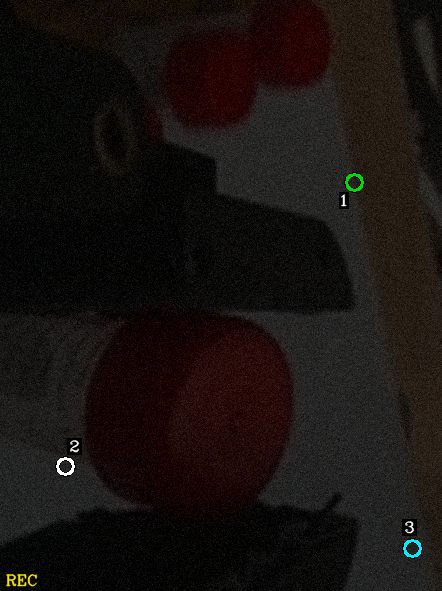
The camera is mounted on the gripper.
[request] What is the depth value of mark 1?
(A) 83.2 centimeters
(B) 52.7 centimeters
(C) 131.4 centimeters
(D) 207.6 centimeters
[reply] B
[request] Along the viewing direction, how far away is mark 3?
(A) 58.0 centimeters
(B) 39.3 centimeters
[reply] A
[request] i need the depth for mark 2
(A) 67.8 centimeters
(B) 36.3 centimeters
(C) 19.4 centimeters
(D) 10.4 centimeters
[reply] B
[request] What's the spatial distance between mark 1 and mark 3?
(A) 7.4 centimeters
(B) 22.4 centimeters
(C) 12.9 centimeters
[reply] B
